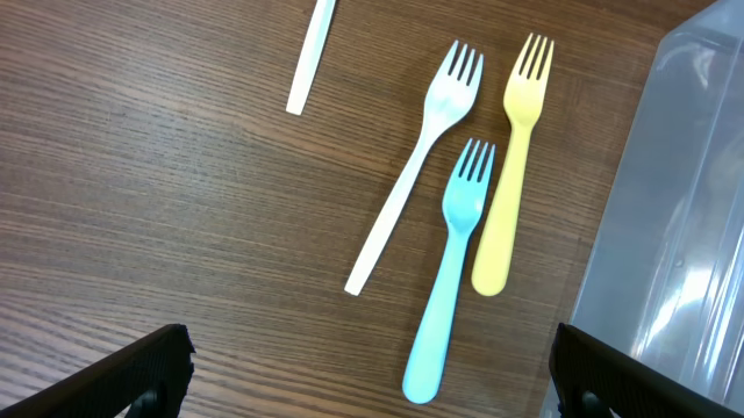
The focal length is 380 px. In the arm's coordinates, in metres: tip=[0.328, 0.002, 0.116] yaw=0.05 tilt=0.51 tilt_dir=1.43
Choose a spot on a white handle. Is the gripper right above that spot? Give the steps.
White handle: at (391, 210)
Spot straight below the gripper: (347, 275)
Error right in the image: about 0.026 m
Error up in the image: about 0.039 m
Image right, in the arm's axes = (cos(yaw), sin(yaw)) = (cos(0.05), sin(0.05)) = (0.999, 0.050)
Image up, in the arm's axes = (-sin(yaw), cos(yaw)) = (-0.050, 0.999)
Move = error right * image right + error up * image up = 0.026 * (0.999, 0.050) + 0.039 * (-0.050, 0.999) = (0.024, 0.040) m
Target = tip + move = (0.328, 0.002) + (0.024, 0.040) = (0.352, 0.042) m
Distance to move = sqrt(0.024^2 + 0.040^2) = 0.047 m
Lined up (within 0.02 m)? 0.047 >= 0.02, so no
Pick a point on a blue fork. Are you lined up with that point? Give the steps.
Blue fork: at (463, 202)
Spot straight below the gripper: (347, 275)
Error right in the image: about 0.069 m
Error up in the image: about 0.044 m
Image right, in the arm's axes = (cos(yaw), sin(yaw)) = (cos(0.05), sin(0.05)) = (0.999, 0.050)
Image up, in the arm's axes = (-sin(yaw), cos(yaw)) = (-0.050, 0.999)
Move = error right * image right + error up * image up = 0.069 * (0.999, 0.050) + 0.044 * (-0.050, 0.999) = (0.067, 0.047) m
Target = tip + move = (0.328, 0.002) + (0.067, 0.047) = (0.395, 0.049) m
Distance to move = sqrt(0.067^2 + 0.047^2) = 0.082 m
Lined up (within 0.02 m)? 0.082 >= 0.02, so no
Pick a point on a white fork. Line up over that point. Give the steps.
White fork: at (453, 88)
Spot straight below the gripper: (347, 275)
Error right in the image: about 0.061 m
Error up in the image: about 0.110 m
Image right, in the arm's axes = (cos(yaw), sin(yaw)) = (cos(0.05), sin(0.05)) = (0.999, 0.050)
Image up, in the arm's axes = (-sin(yaw), cos(yaw)) = (-0.050, 0.999)
Move = error right * image right + error up * image up = 0.061 * (0.999, 0.050) + 0.110 * (-0.050, 0.999) = (0.055, 0.113) m
Target = tip + move = (0.328, 0.002) + (0.055, 0.113) = (0.383, 0.115) m
Distance to move = sqrt(0.055^2 + 0.113^2) = 0.126 m
Lined up to begin with (within 0.02 m)? 0.126 >= 0.02, so no
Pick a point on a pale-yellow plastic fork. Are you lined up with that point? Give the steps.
Pale-yellow plastic fork: at (528, 80)
Spot straight below the gripper: (347, 275)
Error right in the image: about 0.110 m
Error up in the image: about 0.121 m
Image right, in the arm's axes = (cos(yaw), sin(yaw)) = (cos(0.05), sin(0.05)) = (0.999, 0.050)
Image up, in the arm's axes = (-sin(yaw), cos(yaw)) = (-0.050, 0.999)
Move = error right * image right + error up * image up = 0.110 * (0.999, 0.050) + 0.121 * (-0.050, 0.999) = (0.104, 0.126) m
Target = tip + move = (0.328, 0.002) + (0.104, 0.126) = (0.432, 0.128) m
Distance to move = sqrt(0.104^2 + 0.126^2) = 0.163 m
Lined up (within 0.02 m)? 0.163 >= 0.02, so no
